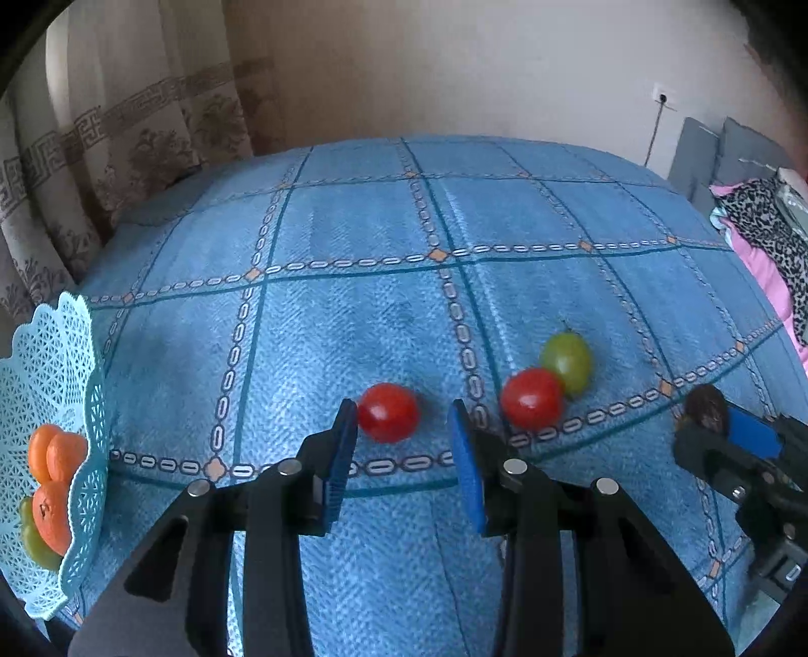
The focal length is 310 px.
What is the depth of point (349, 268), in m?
0.19
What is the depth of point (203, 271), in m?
0.20
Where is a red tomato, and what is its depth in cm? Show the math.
Position in the image: (388, 416)
Edges: (388, 383), (388, 442)
Size in pixels = 442 − 383 = 59 px
Real size ≈ 2.4 cm
Depth = focal length × real size ÷ size in pixels = 310 × 2.4 ÷ 59 = 12.6 cm
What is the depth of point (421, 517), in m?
0.11
